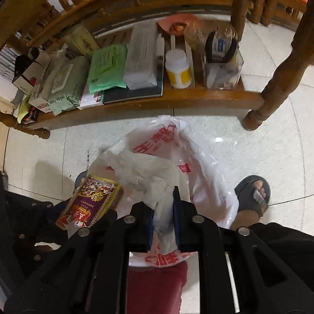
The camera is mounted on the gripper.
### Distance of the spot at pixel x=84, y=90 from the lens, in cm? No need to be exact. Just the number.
35

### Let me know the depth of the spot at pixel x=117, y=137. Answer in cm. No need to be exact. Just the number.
52

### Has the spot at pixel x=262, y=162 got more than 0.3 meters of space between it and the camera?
yes

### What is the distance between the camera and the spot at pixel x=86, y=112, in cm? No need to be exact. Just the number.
37

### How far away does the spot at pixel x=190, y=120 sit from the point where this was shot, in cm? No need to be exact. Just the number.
47

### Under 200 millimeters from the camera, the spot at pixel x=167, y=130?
no

